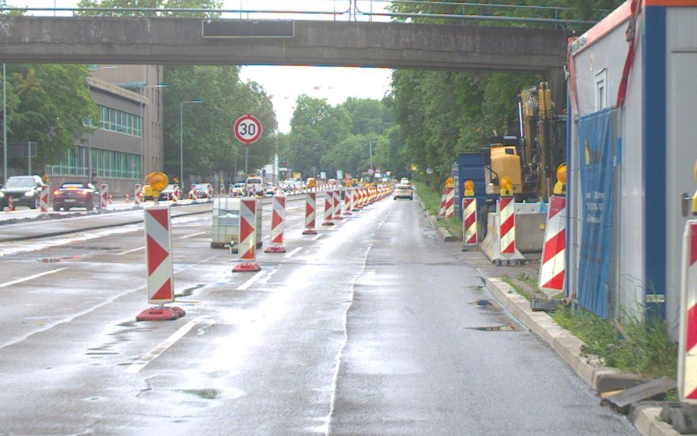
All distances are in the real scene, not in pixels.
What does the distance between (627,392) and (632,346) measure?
4.78 feet

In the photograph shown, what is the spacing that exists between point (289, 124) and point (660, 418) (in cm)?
3010

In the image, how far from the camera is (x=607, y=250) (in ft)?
57.4

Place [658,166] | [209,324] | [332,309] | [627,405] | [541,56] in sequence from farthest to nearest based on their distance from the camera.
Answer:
[541,56] > [332,309] > [209,324] > [658,166] > [627,405]

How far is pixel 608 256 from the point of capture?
17.2m

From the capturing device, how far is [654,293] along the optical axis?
48.3 feet

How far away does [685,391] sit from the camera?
11.5 m

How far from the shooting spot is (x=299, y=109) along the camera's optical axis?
1623 inches

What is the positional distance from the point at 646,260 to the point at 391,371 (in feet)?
7.35

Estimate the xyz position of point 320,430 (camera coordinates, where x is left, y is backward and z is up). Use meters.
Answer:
(0.17, -11.88, -1.30)

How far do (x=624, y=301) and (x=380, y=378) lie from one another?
239 centimetres

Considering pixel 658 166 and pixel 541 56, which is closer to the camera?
pixel 658 166

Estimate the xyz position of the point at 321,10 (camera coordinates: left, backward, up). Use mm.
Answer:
(741, -52116, 5542)

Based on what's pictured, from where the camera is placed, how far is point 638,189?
15561mm

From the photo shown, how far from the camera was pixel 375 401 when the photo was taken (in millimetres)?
13498

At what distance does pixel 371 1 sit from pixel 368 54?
1424 millimetres

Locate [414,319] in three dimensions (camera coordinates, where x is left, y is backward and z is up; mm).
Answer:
(-727, -21378, -1116)

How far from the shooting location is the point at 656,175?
14602 millimetres

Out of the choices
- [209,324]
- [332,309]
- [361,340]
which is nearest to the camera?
[361,340]

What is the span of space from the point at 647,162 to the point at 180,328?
6238 millimetres

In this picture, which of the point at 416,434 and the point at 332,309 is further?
the point at 332,309

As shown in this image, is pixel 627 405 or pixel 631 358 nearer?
pixel 627 405

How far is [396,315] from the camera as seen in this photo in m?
22.1
